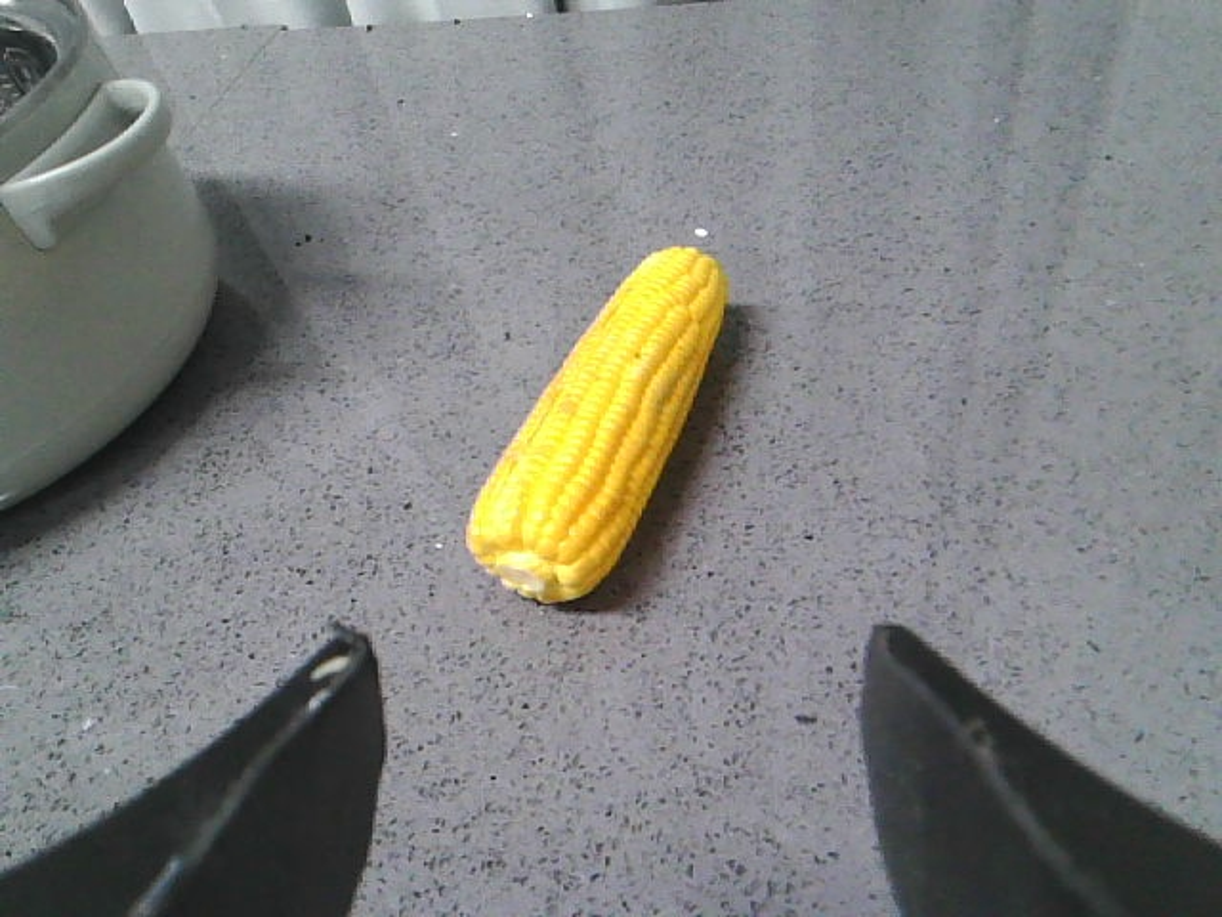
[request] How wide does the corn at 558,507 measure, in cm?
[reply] 4.8 centimetres
